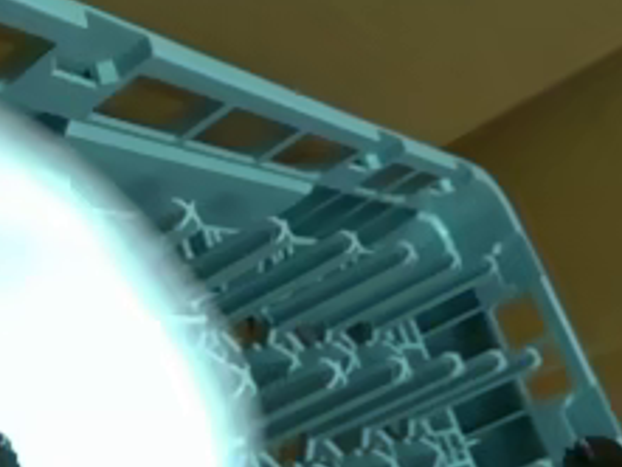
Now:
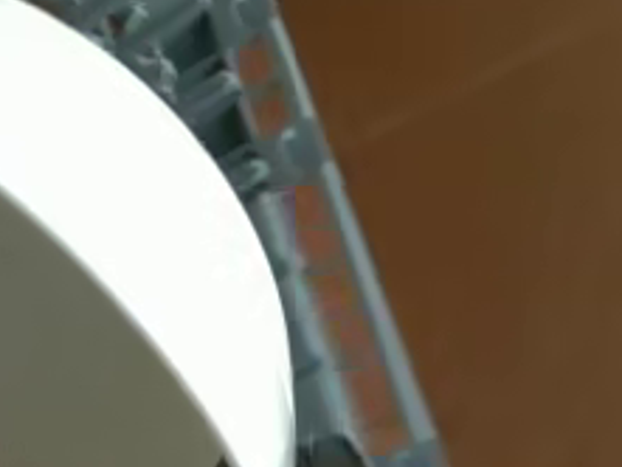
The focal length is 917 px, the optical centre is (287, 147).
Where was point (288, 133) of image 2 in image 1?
[568, 400]
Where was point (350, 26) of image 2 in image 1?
[547, 248]
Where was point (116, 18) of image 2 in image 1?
[375, 274]
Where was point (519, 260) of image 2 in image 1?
out of view
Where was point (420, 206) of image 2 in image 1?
out of view
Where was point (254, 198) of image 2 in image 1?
out of view
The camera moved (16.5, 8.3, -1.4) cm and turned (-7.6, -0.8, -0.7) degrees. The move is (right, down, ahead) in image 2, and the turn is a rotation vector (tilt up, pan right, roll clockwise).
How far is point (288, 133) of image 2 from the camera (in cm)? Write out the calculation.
Same point in image 1: (568, 400)
Lens distortion: small
With the camera's turn undone = (568, 400) rotated by (7.6, 0.8, 0.7) degrees = (572, 277)
Disparity in x = 572 − 288 = 284 px
Pixels from centre = 572 − 287 = 285 px
Depth = (focal length × move right − pixels from centre × move ahead) ÷ disparity = (917 × 16.5 − 285 × (-1.4)) ÷ 284 = (15130.5 − (-399)) ÷ 284 = 15529.5 ÷ 284 = 54.7 cm
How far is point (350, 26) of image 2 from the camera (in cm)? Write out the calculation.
Same point in image 1: (547, 248)
Lens distortion: small
With the camera's turn undone = (547, 248) rotated by (7.6, 0.8, 0.7) degrees = (559, 129)
Disparity in x = 559 − 350 = 209 px
Pixels from centre = 559 − 287 = 272 px
Depth = (focal length × move right − pixels from centre × move ahead) ÷ disparity = (917 × 16.5 − 272 × (-1.4)) ÷ 209 = (15130.5 − (-380.8)) ÷ 209 = 15511.3 ÷ 209 = 74.2 cm
